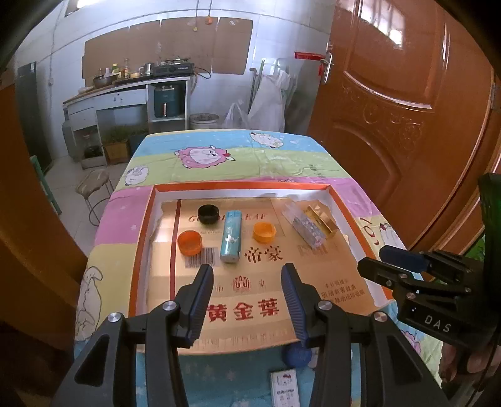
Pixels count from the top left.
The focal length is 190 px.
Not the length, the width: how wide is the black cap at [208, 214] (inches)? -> 1.2
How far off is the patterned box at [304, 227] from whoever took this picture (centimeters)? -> 26.0
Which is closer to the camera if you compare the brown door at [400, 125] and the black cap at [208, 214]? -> black cap
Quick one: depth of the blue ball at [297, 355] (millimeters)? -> 148
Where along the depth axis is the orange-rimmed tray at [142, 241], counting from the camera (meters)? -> 0.202
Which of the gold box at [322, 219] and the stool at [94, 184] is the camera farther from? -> stool
